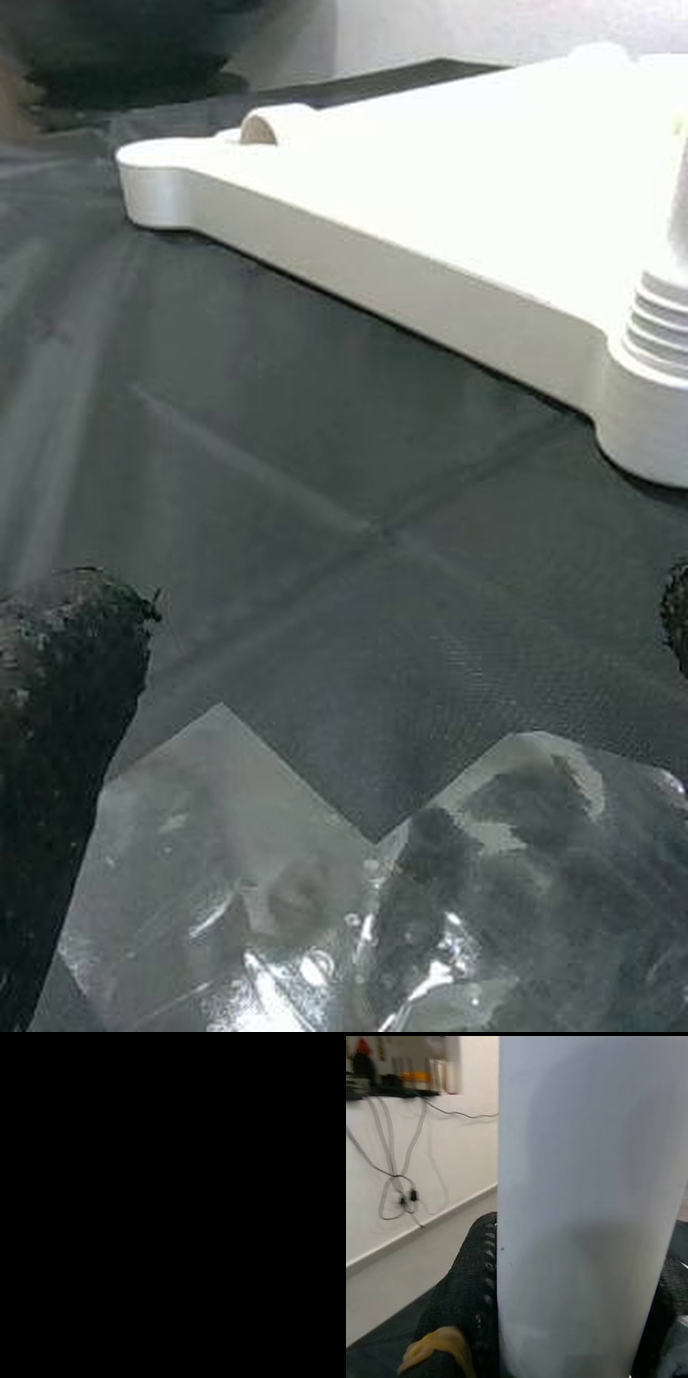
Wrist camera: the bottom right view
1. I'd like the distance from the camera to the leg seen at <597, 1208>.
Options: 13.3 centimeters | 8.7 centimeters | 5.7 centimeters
5.7 centimeters
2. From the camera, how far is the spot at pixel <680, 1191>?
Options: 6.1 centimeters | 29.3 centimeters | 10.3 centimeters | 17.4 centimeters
6.1 centimeters
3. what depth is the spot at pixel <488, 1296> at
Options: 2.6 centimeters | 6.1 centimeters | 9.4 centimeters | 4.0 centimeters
6.1 centimeters
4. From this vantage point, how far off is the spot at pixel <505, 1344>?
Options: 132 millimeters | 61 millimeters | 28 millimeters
61 millimeters
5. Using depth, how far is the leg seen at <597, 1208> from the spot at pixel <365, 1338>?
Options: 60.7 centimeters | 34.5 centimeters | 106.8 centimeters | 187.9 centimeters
34.5 centimeters
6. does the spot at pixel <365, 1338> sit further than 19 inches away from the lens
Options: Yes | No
No
